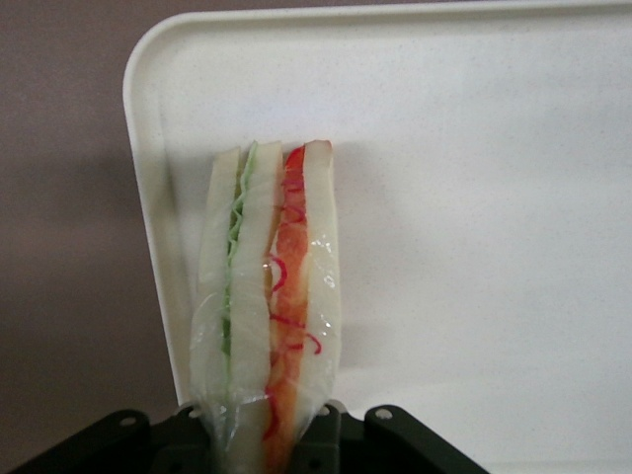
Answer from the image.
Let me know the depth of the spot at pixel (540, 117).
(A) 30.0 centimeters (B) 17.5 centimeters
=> B
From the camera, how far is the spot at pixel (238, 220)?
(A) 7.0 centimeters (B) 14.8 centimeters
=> B
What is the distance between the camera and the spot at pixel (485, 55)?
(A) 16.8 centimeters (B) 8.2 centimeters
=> A
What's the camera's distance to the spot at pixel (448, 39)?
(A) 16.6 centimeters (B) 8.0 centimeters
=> A
